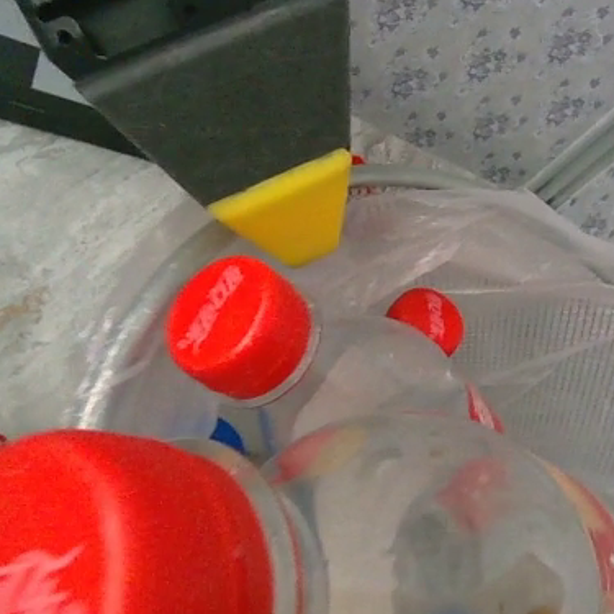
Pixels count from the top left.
Estimate the left/right move needed to align the gripper with the red-capped bottle at (108,583). Roughly is fine. 2 centimetres left.
